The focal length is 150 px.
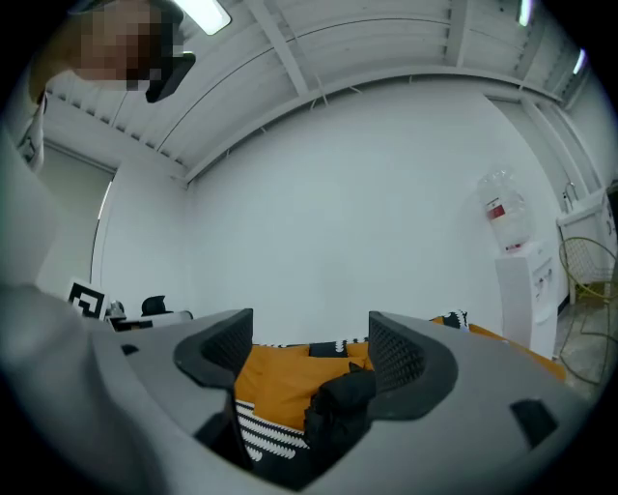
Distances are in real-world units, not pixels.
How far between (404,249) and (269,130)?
5.770 feet

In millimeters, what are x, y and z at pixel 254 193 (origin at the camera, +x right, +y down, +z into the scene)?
(-502, -456, 1238)

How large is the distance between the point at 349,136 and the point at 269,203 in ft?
2.797

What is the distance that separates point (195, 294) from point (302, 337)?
131.3cm

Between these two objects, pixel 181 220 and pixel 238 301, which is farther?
pixel 181 220

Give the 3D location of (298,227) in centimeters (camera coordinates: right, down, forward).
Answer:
(-7.8, -11.6, 101.7)

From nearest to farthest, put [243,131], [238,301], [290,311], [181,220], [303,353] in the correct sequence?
[303,353] < [290,311] < [238,301] < [243,131] < [181,220]

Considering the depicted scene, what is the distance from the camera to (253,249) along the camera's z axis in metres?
1.124

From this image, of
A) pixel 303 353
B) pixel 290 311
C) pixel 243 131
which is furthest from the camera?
pixel 243 131

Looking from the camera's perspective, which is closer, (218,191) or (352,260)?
(352,260)

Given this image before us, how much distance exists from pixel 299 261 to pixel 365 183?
689 mm

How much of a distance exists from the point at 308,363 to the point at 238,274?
0.873m

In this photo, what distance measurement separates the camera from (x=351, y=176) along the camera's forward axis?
0.946 metres

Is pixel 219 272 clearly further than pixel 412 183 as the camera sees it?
Yes

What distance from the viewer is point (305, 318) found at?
34.91 inches

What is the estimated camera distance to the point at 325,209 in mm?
971

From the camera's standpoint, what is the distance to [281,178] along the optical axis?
1.159m

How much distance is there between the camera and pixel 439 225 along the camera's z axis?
697 millimetres

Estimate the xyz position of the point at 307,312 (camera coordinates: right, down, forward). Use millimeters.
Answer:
(-15, 442, 890)

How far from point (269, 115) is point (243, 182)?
0.758 m

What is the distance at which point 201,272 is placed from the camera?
4.406ft

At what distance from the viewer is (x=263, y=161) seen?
128.6cm

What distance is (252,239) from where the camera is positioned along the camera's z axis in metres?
1.148
